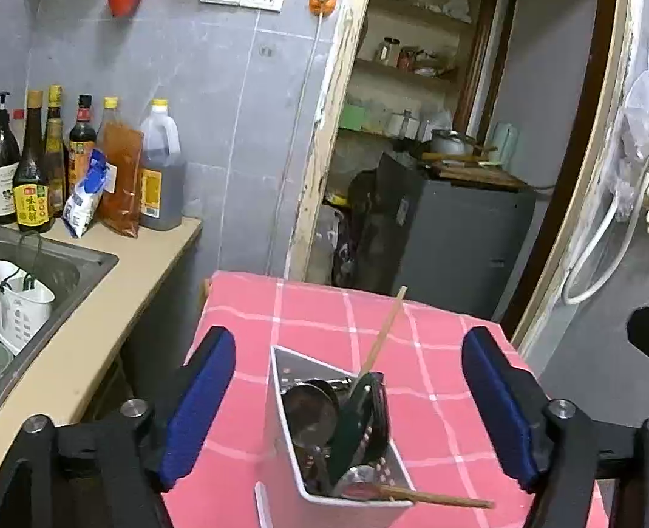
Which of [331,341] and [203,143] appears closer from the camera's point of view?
[331,341]

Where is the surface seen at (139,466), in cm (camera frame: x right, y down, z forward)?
(-3.9, 4.3, 6.3)

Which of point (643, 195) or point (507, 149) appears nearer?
point (643, 195)

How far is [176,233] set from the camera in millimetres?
705

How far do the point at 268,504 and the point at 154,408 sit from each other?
23.6cm

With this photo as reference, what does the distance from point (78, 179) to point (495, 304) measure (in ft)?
4.816

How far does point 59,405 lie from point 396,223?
120.6cm

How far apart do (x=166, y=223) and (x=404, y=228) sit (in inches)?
32.16

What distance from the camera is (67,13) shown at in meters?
0.548

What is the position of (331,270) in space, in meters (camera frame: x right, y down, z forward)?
(0.033, 0.031, 1.861)

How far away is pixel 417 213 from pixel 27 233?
108.7cm

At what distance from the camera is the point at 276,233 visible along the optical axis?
814 mm

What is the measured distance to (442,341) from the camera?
55.8 cm

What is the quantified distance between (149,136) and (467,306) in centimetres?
124.1

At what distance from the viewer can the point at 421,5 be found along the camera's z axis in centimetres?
159.9

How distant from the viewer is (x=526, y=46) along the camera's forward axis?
1.327 meters

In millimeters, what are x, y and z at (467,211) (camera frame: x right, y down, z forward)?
(484, -175, 1189)

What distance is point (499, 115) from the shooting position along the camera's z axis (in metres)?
1.599

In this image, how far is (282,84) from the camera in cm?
67.0

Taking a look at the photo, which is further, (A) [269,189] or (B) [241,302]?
(A) [269,189]

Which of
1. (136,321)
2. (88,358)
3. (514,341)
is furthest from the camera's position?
(514,341)

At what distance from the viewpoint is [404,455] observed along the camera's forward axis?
1.181ft

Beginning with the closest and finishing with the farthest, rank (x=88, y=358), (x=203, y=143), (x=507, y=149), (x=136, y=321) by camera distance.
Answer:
(x=88, y=358)
(x=136, y=321)
(x=203, y=143)
(x=507, y=149)
